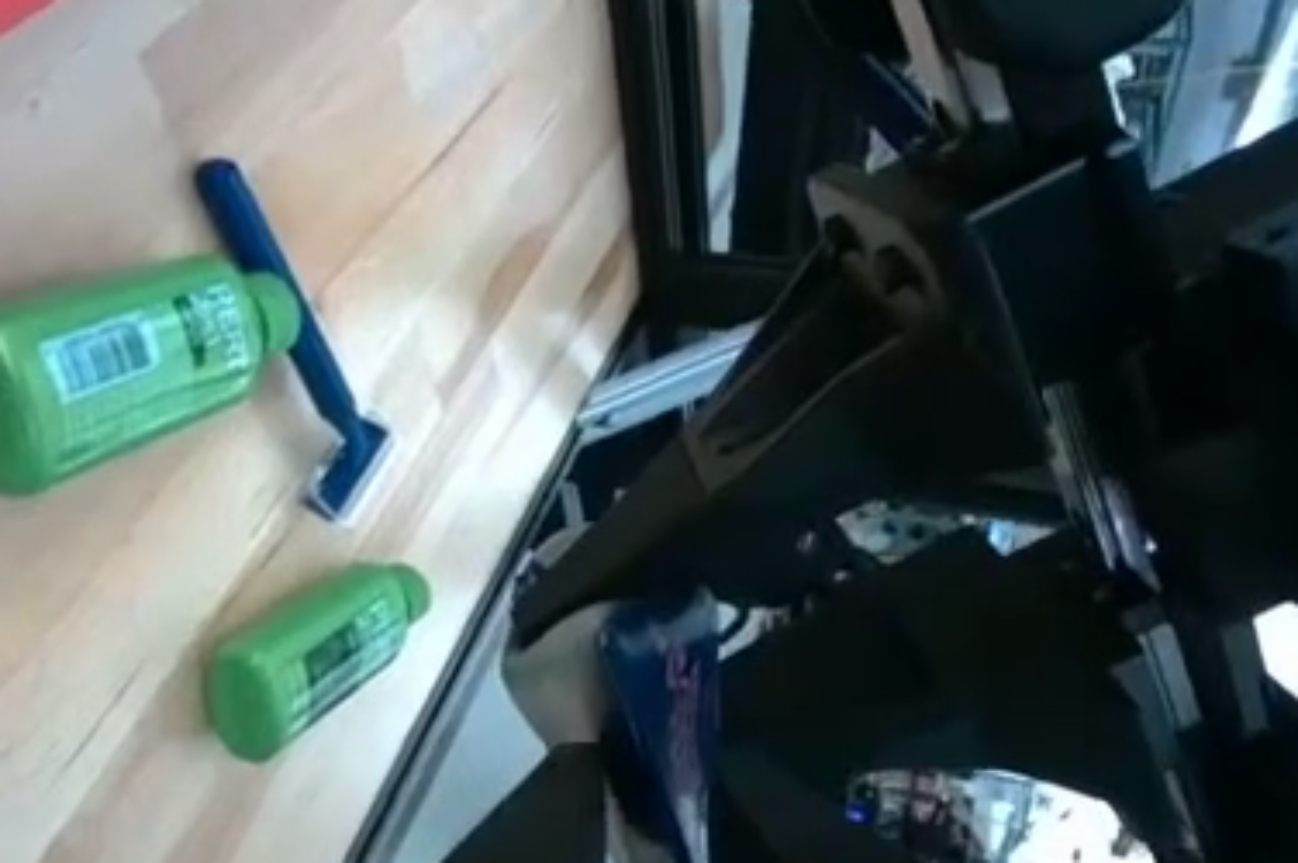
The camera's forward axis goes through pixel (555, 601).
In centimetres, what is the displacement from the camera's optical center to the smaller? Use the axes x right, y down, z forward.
-7.3, 1.6, 33.7

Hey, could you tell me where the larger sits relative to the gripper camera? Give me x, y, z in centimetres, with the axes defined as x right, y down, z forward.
-9.4, -5.0, 23.8

